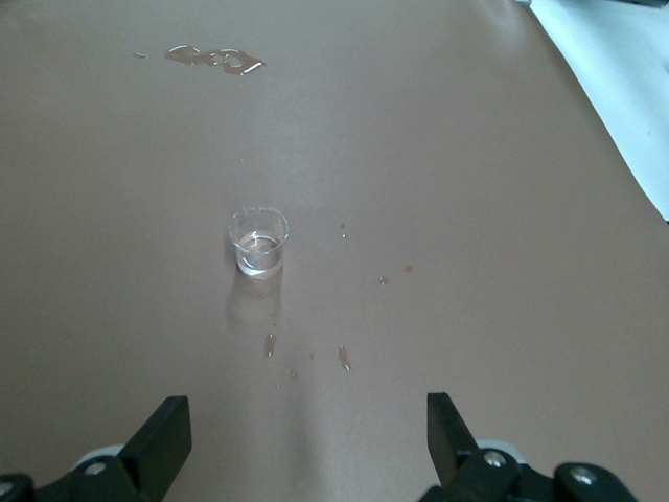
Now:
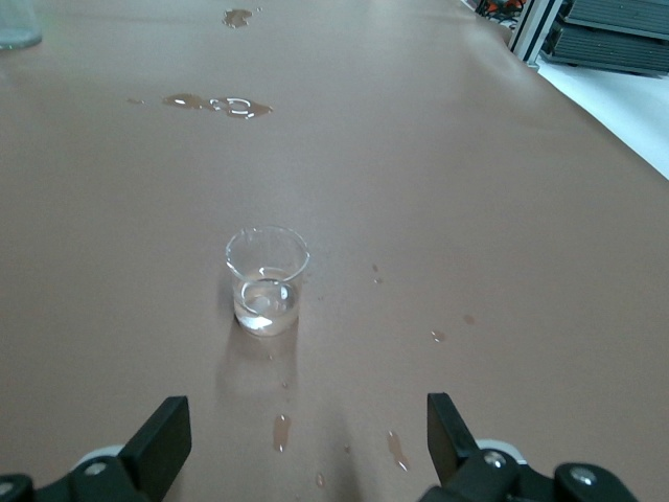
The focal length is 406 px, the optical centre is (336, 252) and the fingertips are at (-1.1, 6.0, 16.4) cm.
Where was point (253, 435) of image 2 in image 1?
[251, 346]
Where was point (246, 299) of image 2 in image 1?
[245, 256]
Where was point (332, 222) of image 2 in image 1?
[313, 183]
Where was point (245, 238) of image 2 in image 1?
[242, 215]
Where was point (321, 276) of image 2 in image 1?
[301, 232]
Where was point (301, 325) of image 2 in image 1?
[285, 272]
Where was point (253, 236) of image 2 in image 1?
[248, 212]
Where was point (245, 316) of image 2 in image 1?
[244, 267]
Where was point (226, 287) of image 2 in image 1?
[230, 244]
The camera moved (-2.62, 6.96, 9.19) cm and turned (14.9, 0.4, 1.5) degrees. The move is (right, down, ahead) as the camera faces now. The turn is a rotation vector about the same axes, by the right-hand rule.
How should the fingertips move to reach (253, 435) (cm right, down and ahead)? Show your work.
Same point in image 1: (251, 346)
Lens distortion: small
With the camera's turn undone = (251, 346) rotated by (-14.9, -0.4, -1.5) degrees = (243, 470)
Shift in y = 470 − 435 = 35 px
Pixels from centre = 470 − 252 = 218 px
Depth = (focal length × move down − pixels from centre × move ahead) / shift = (406 × 6.96 − 218 × 9.19) / 35 = (2825.76 − 2003.42) / 35 = 822.34 / 35 = 23.5 cm
Right of the camera = (x − centre x) × depth / focal length = (253 − 336) × 23.5 / 406 = -4.8 cm
Down from the camera = (y − centre y) × depth / focal length = (435 − 252) × 23.5 / 406 = 10.6 cm
Offset = (right, down, depth) − fingertips = (-4.8, 10.6, 23.5) − (-1.1, 6.0, 16.4) = (-3.7, 4.6, 7.1) cm
Between the fingers? no
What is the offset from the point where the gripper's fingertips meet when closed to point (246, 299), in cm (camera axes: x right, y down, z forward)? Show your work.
Same point in image 1: (245, 256)
Lens distortion: small
With the camera's turn undone = (245, 256) rotated by (-14.9, -0.4, -1.5) degrees = (240, 367)
Shift in y = 367 − 299 = 68 px
Pixels from centre = 367 − 252 = 115 px
Depth = (focal length × move down − pixels from centre × move ahead) / shift = (406 × 6.96 − 115 × 9.19) / 68 = (2825.76 − 1056.85) / 68 = 1768.91 / 68 = 26.0 cm
Right of the camera = (x − centre x) × depth / focal length = (246 − 336) × 26.0 / 406 = -5.8 cm
Down from the camera = (y − centre y) × depth / focal length = (299 − 252) × 26.0 / 406 = 3.0 cm
Offset = (right, down, depth) − fingertips = (-5.8, 3.0, 26.0) − (-1.1, 6.0, 16.4) = (-4.7, -3.0, 9.6) cm
Between the fingers? no
